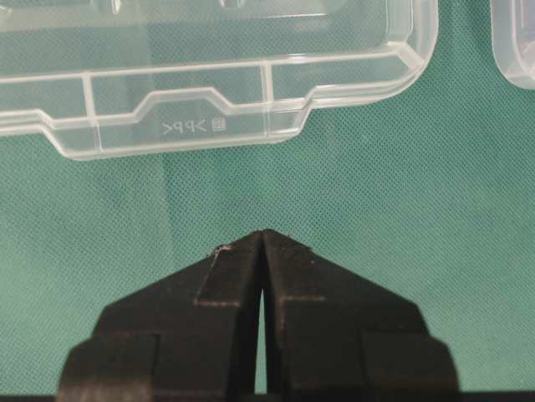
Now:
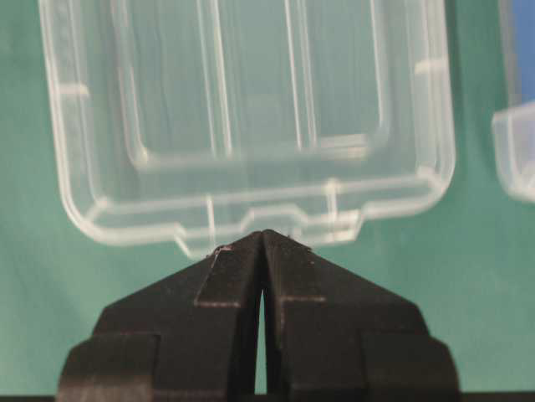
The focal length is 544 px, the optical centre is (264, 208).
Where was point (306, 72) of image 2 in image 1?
out of view
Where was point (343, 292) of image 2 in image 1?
on the gripper
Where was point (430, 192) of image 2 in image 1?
[402, 73]
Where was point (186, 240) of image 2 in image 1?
[57, 133]
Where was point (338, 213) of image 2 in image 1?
[276, 101]
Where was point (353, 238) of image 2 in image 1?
[295, 134]
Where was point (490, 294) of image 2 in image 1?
[474, 211]
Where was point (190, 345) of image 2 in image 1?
on the gripper
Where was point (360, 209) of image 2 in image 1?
[307, 97]
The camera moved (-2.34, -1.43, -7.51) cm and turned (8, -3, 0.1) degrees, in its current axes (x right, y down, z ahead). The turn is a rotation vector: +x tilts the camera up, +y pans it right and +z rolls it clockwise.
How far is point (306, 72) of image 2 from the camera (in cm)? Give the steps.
In image 1: out of view, so can't triangulate
Depth ≈ 27.8 cm
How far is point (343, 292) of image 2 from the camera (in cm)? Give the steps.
In image 1: it moves with the camera, so can't triangulate
Depth ≈ 9.4 cm
